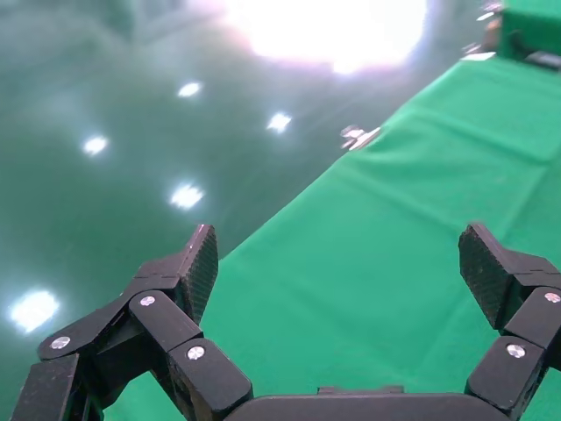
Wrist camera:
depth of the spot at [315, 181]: 69.4 centimetres
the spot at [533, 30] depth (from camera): 118.8 centimetres
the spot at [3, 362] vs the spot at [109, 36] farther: The spot at [109, 36]
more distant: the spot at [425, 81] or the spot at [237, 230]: The spot at [425, 81]
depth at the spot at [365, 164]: 71.7 centimetres
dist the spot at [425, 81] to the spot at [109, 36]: 85.3 centimetres
